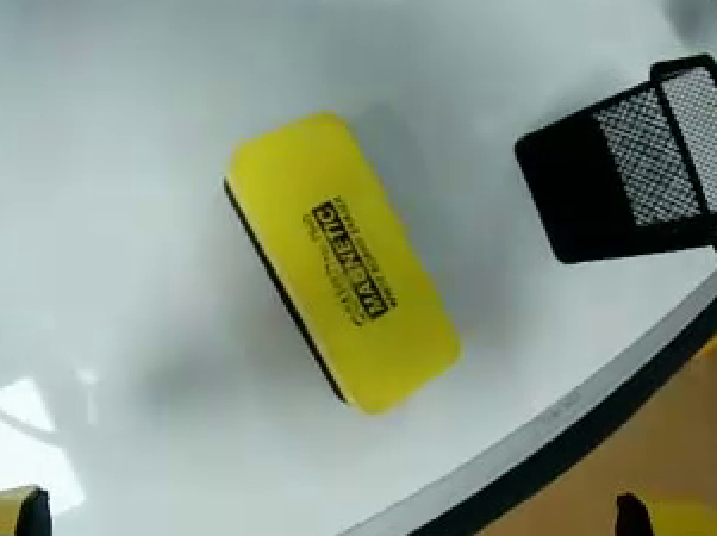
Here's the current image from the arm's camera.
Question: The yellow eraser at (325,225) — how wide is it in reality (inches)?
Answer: The yellow eraser at (325,225) measures 2.0 inches across.

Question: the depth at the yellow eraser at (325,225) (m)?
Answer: The camera sees the yellow eraser at (325,225) at a depth of 0.179 meters.

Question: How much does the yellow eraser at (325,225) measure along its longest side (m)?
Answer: In real life, the yellow eraser at (325,225) is about 0.109 meters long.

